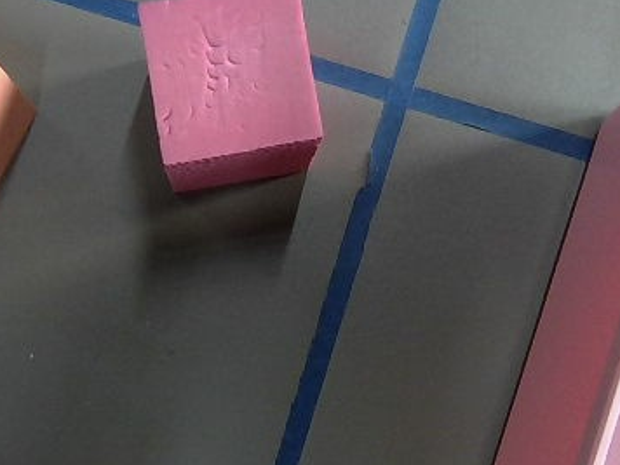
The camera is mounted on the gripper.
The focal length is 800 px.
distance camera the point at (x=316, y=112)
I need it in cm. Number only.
30.2

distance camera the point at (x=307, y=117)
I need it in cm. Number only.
30.2

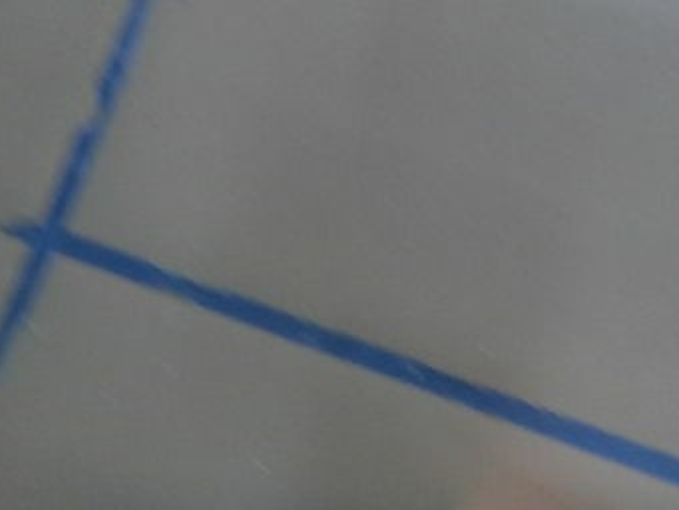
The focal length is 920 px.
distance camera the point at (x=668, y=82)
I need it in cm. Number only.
32.7

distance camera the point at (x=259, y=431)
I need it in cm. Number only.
35.9

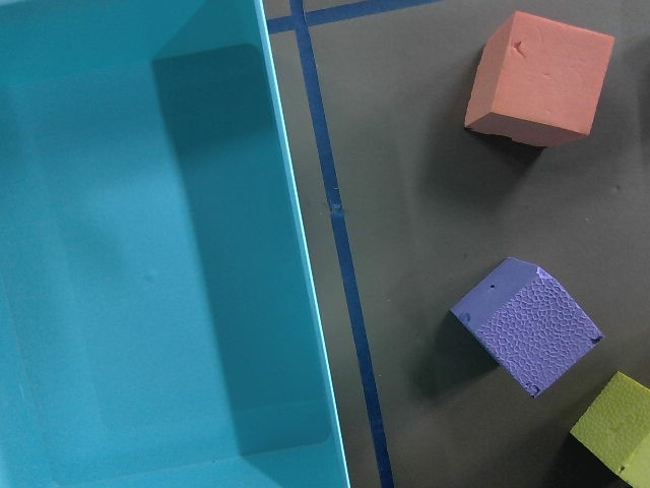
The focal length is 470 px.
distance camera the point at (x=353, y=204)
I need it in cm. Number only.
34.7

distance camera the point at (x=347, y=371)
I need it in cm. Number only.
35.8

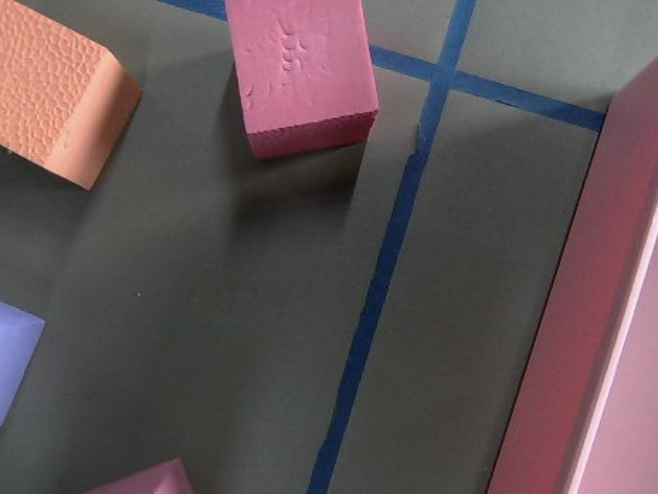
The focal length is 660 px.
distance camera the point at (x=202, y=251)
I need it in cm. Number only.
34.2

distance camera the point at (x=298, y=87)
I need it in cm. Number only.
29.2

